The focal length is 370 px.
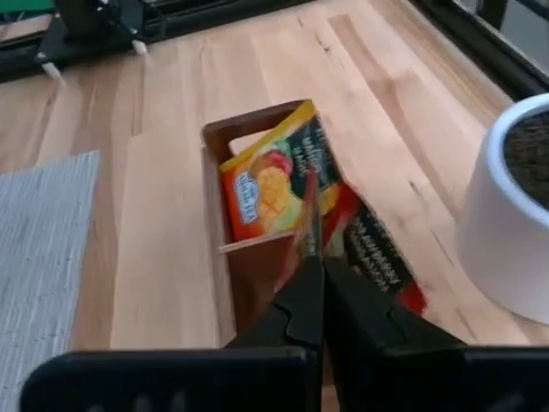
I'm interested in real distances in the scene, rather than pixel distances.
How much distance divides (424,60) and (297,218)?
9.68 inches

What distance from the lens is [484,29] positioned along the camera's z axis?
32.6 cm

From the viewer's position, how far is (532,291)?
0.552 ft

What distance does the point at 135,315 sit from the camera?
0.227 m

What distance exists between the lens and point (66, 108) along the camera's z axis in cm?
39.5

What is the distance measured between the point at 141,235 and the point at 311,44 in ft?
0.872

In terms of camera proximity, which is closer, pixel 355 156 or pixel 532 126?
pixel 532 126

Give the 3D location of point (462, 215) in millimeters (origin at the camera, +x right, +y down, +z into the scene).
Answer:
(110, 6, 211)

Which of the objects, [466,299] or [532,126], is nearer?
[532,126]

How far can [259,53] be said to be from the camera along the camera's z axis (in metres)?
0.398

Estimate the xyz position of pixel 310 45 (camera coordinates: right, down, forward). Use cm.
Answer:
(3.8, -17.0, 38.9)

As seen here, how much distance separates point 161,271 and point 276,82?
21.2cm

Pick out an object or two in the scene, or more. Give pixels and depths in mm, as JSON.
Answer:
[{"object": "red tea sachet", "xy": [370, 258], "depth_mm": 147}, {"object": "orange-yellow sachet", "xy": [270, 182], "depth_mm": 204}, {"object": "white pot", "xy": [542, 218], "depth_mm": 141}]

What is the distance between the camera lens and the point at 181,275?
0.240 metres

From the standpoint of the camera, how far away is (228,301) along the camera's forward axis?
170 millimetres

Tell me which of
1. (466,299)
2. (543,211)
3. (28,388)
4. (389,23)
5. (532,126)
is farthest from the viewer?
(389,23)

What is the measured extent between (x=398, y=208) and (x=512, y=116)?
89 mm

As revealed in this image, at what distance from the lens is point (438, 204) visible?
23.8 centimetres
